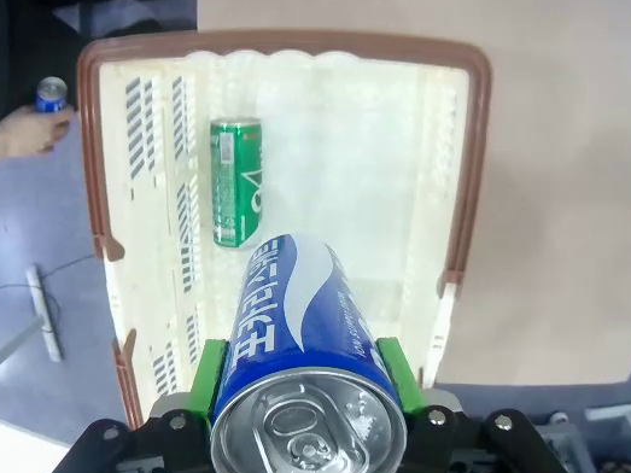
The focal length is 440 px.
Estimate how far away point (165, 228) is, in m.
0.397
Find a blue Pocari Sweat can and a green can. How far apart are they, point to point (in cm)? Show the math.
Blue Pocari Sweat can: pixel (310, 426), depth ≈ 10.3 cm
Green can: pixel (235, 136), depth ≈ 40.1 cm
Difference across the image ≈ 15.5 cm
Depth difference = 40.1 - 10.3 = 29.8 cm
Straight-line distance = √(difference across the image² + depth difference²) = √(15.5² + 29.8²) = 33.6 cm
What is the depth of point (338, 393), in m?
0.102
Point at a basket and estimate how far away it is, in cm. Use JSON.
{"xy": [372, 117], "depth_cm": 41.6}
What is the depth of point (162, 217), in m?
0.384
